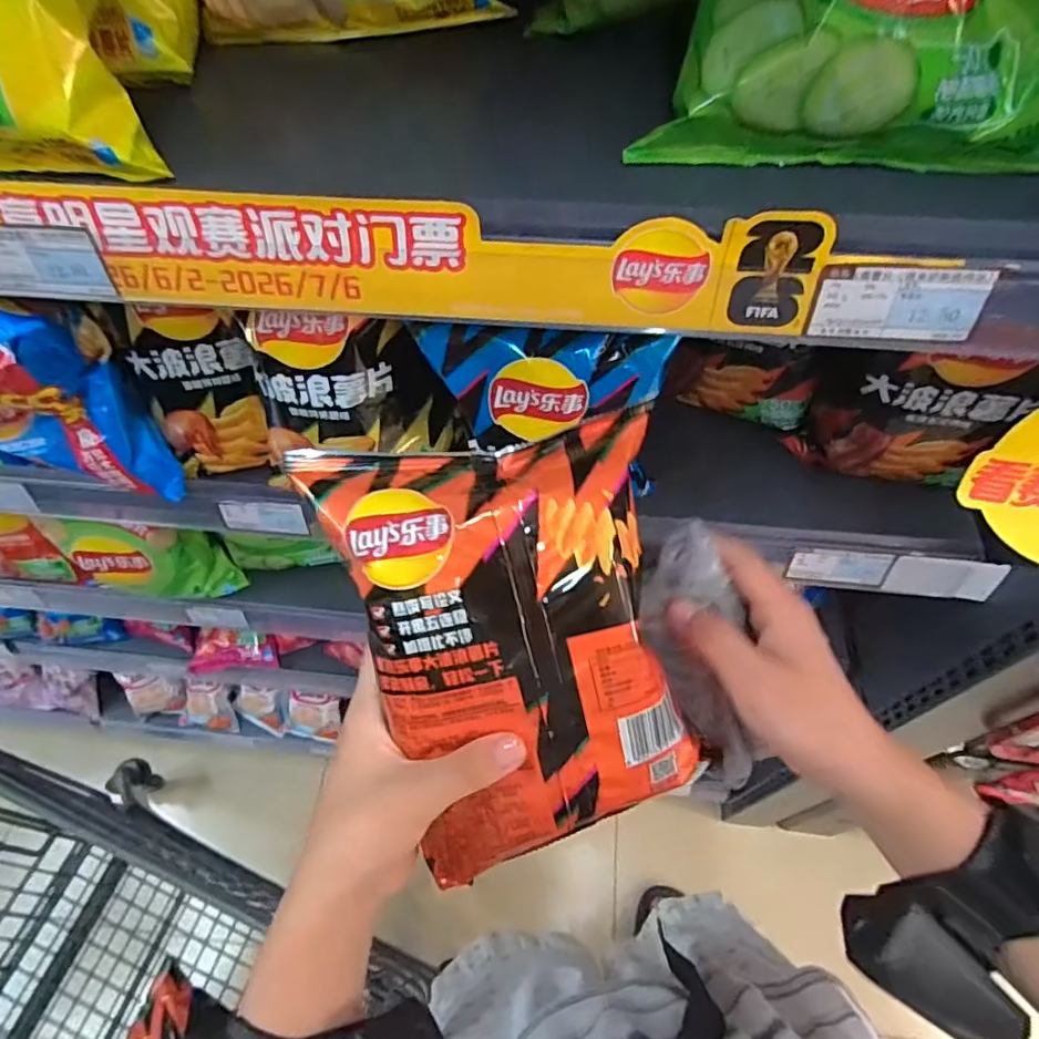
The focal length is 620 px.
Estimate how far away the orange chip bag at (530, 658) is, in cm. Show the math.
Endpoints: (405, 456), (470, 885)
Actual size ~ 19.7 cm
Apparent size = sqrt((470 - 405)**2 + (885 - 456)**2) = 434 px
Depth = focal length * actual size / apparent size = 620 * 19.7 / 434 = 28.1 cm
